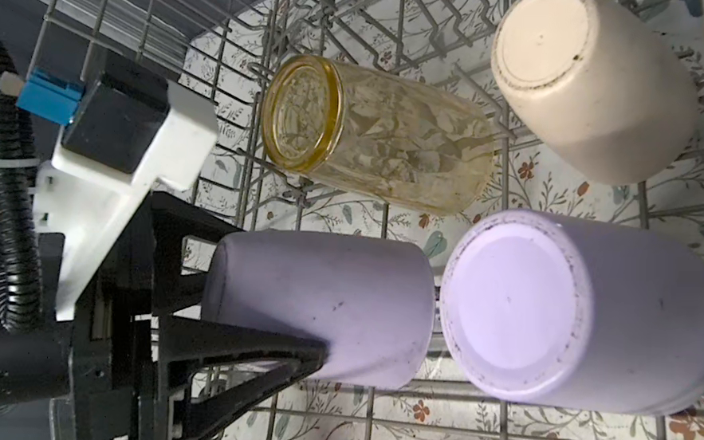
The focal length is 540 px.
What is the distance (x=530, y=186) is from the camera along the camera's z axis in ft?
1.236

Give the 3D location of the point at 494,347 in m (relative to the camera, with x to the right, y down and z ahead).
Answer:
(0.049, 0.040, 0.179)

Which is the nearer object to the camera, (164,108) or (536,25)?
(164,108)

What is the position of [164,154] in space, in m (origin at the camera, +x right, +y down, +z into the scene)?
(-0.067, -0.023, 0.206)

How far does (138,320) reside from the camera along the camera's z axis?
0.258m

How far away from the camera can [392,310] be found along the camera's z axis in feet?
0.905

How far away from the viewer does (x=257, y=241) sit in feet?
0.891

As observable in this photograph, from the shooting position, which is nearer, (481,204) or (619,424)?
(619,424)

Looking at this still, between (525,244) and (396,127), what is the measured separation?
0.456 feet

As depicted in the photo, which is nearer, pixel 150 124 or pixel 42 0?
pixel 150 124

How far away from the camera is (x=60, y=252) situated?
0.224 meters

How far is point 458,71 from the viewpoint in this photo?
0.450 meters

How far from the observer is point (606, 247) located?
0.572 feet

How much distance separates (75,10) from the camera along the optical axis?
0.862m

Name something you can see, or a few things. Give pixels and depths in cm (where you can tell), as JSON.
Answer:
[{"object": "lilac cup", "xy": [326, 301], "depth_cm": 26.4}, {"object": "clear yellow cup", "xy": [385, 144]}, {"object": "beige cup", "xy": [591, 78], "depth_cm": 21.1}]

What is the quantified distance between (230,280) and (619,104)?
0.628 ft

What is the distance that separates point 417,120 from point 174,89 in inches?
5.85

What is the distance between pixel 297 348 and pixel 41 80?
14.0cm
